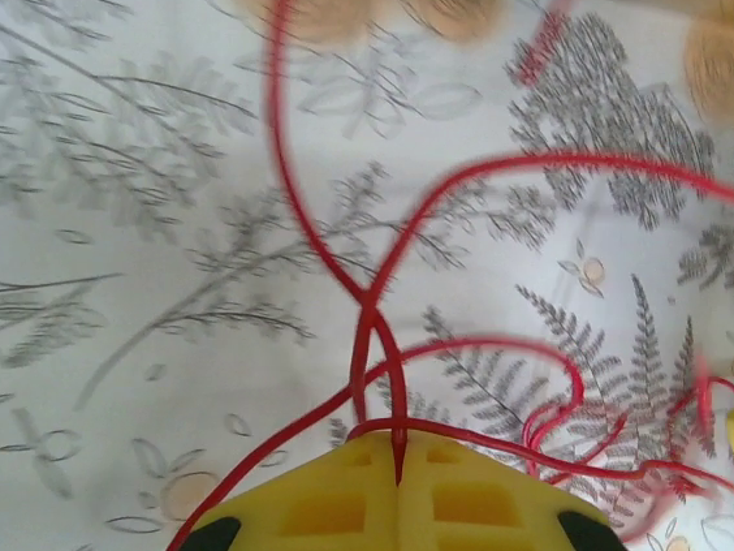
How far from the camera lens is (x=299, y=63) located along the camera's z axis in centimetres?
12.4

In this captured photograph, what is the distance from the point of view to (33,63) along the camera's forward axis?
0.107 m

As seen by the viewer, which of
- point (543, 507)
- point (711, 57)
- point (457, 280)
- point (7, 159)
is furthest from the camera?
point (711, 57)

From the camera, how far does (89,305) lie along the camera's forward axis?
0.363ft

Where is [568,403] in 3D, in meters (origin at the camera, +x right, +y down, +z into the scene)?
(0.060, 0.038, 0.149)

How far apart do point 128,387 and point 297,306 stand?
41 millimetres

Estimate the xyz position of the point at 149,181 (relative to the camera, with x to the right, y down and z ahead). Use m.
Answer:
(-0.048, -0.021, 0.114)

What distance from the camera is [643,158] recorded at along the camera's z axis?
0.158 metres

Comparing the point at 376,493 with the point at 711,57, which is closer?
the point at 376,493

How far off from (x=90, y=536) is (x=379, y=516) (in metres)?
0.081

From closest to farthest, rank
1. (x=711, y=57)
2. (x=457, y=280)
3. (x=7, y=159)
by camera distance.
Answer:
(x=7, y=159), (x=457, y=280), (x=711, y=57)

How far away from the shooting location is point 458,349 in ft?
0.452

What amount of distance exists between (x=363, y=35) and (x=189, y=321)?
0.272 ft

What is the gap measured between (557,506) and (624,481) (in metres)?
0.113

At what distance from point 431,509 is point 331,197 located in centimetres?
8.1

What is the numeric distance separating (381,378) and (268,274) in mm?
39

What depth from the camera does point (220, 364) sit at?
119mm

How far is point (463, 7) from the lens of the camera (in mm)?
138

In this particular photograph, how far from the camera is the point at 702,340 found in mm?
166

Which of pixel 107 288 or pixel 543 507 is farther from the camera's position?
pixel 107 288

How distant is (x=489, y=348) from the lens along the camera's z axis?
0.141 meters

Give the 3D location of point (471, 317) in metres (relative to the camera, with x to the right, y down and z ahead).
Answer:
(0.029, 0.011, 0.139)

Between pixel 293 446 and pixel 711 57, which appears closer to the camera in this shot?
pixel 293 446
